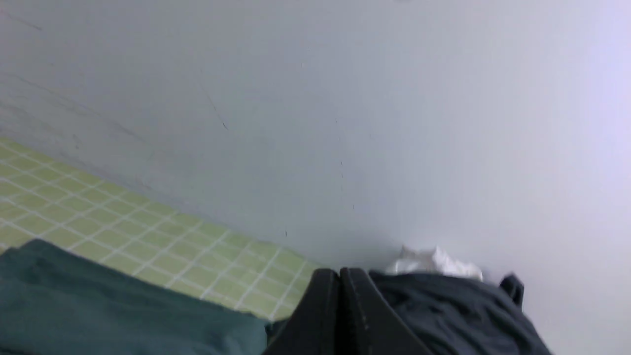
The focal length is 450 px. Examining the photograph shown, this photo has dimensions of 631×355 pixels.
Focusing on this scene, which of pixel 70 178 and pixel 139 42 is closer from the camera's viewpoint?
pixel 139 42

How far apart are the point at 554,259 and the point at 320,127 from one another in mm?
390

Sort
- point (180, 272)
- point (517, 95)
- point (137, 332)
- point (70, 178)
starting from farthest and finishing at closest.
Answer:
1. point (70, 178)
2. point (180, 272)
3. point (517, 95)
4. point (137, 332)

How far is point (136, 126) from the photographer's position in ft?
2.42

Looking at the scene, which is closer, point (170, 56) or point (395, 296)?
point (395, 296)

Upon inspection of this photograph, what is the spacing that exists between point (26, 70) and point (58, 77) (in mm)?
63

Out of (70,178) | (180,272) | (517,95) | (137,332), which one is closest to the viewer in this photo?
(137,332)

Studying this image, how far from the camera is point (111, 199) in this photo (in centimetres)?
75.7

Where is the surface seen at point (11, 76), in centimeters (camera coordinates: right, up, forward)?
(-53.0, 18.5, 75.8)

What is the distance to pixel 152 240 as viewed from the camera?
27.32 inches

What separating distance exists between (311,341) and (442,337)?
481 millimetres

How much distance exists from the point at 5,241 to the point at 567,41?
0.76m

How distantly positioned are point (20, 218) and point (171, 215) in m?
0.21

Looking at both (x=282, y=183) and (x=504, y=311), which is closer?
(x=504, y=311)

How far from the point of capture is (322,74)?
627 millimetres

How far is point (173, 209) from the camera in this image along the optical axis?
0.79m

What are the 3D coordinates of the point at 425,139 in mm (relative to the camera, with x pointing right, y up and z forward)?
(141, 64, 626)

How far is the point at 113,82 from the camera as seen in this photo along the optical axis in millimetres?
716

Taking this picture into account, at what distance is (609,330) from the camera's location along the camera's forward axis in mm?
672

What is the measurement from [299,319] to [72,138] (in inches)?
32.32

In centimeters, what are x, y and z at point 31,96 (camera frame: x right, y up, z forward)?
(-49.9, 15.2, 76.4)

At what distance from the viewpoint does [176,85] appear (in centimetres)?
69.1

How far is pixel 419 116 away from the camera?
24.17 inches
